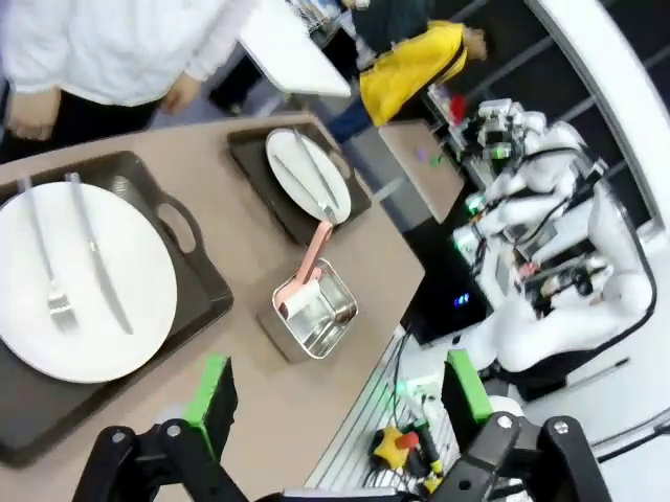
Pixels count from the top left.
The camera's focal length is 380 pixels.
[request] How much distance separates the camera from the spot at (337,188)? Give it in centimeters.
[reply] 96 centimeters
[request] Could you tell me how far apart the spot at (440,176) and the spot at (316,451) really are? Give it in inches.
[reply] 79 inches
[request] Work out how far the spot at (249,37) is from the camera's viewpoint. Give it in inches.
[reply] 43 inches
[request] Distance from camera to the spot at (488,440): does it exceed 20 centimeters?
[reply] no
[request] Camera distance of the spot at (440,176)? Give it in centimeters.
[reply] 225 centimeters
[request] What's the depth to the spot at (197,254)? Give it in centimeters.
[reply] 52 centimeters
